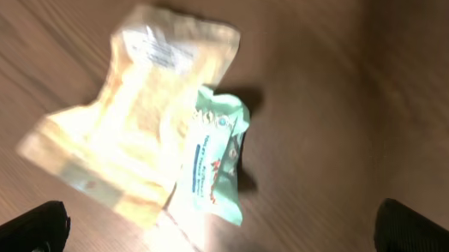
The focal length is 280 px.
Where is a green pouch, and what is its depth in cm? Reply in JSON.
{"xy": [207, 183], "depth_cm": 26.1}
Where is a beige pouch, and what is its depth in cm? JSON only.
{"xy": [106, 144], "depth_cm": 29.2}
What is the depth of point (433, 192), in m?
0.268
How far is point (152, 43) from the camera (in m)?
0.257
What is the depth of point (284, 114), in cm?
29.3
